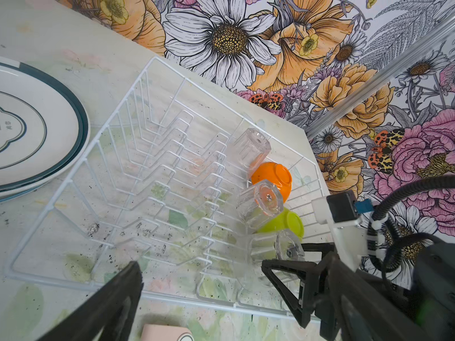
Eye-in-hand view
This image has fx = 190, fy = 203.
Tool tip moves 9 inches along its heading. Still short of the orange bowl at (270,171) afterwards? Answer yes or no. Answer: Yes.
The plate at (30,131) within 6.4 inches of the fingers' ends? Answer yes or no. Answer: No.
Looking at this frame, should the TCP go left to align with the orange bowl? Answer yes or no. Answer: No.
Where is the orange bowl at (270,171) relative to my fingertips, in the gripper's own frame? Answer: 3.4 inches right, then 5.2 inches down, then 13.5 inches forward.
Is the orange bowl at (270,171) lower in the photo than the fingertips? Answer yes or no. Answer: No.
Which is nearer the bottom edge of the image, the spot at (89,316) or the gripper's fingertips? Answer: The spot at (89,316).
